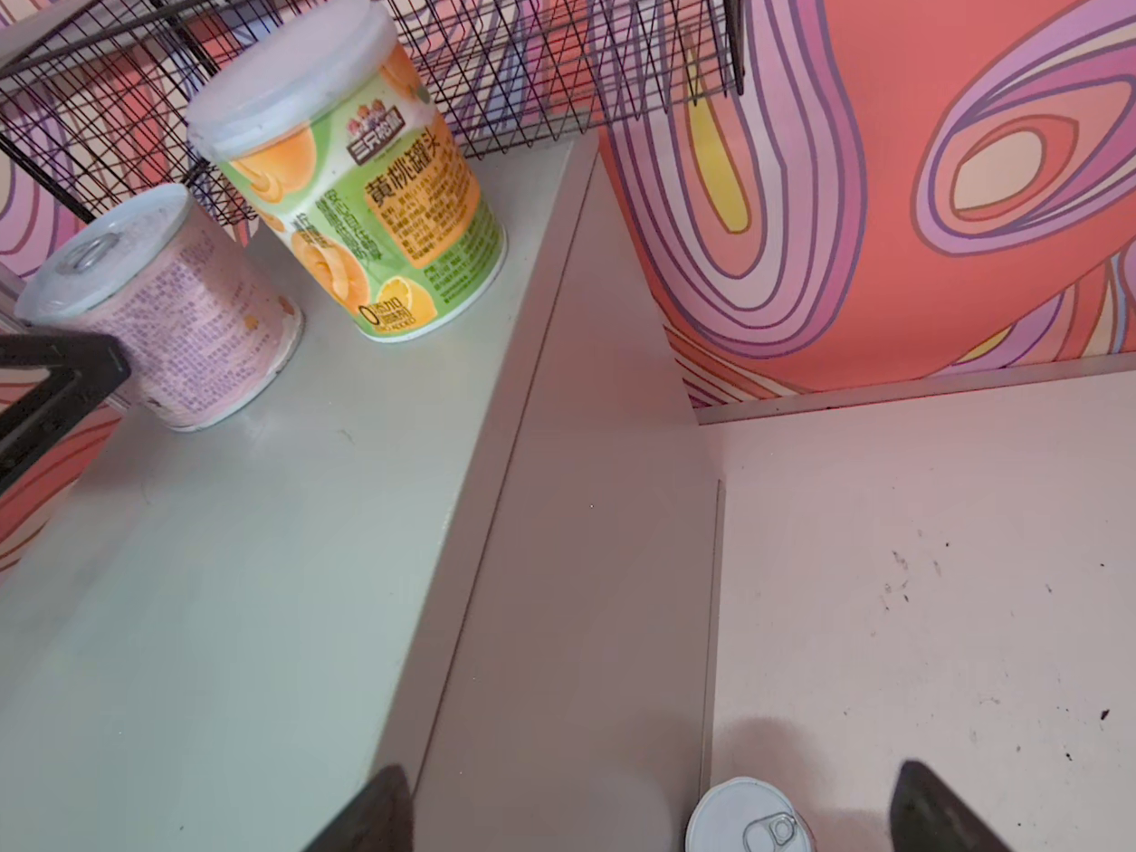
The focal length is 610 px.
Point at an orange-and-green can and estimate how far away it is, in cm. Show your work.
Location: (362, 181)
Opposite edges: (284, 244), (435, 106)
Size in pixels = √((435 - 284)² + (244 - 106)²) = 205 px
Actual size ≈ 7.0 cm
Depth = focal length · actual size / size in pixels = 610 · 7.0 / 205 = 20.8 cm
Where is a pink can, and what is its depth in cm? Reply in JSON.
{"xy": [166, 312], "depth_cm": 23.0}
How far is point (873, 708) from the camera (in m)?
0.439
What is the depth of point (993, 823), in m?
0.382
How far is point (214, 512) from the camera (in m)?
0.225
